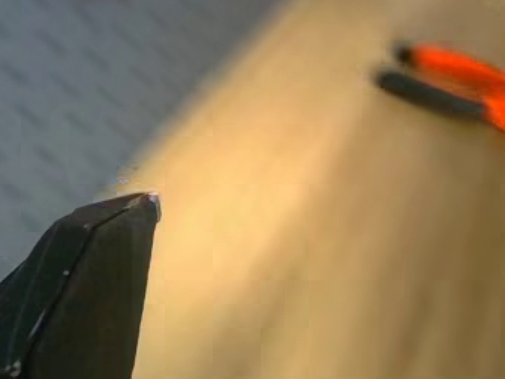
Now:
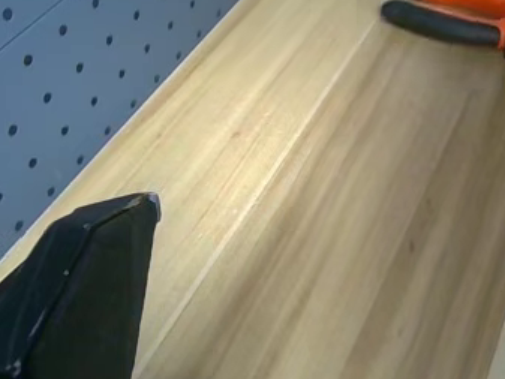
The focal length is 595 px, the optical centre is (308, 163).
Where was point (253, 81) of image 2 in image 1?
[238, 165]
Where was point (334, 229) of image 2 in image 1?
[330, 326]
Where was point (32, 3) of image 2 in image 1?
[3, 96]
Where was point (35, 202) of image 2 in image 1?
out of view
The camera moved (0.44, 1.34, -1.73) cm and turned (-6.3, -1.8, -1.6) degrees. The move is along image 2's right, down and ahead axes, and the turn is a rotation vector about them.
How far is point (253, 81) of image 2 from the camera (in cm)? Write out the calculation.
In image 1: (238, 165)
Lens distortion: small
With the camera's turn undone = (238, 165) rotated by (6.3, 1.8, 1.6) degrees = (257, 98)
Shift in y = 98 − 81 = 17 px
Pixels from centre = 98 − 163 = -65 px
Depth = (focal length × move down − pixels from centre × move ahead) / shift = (595 × 1.34 − (-65) × (-1.73)) / 17 = (797.3 − 112.45) / 17 = 684.85 / 17 = 40.3 cm
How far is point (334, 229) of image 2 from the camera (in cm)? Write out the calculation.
In image 1: (330, 326)
Lens distortion: small
With the camera's turn undone = (330, 326) rotated by (6.3, 1.8, 1.6) degrees = (344, 258)
Shift in y = 258 − 229 = 29 px
Pixels from centre = 258 − 163 = 95 px
Depth = (focal length × move down − pixels from centre × move ahead) / shift = (595 × 1.34 − 95 × (-1.73)) / 29 = (797.3 − (-164.35)) / 29 = 961.65 / 29 = 33.2 cm
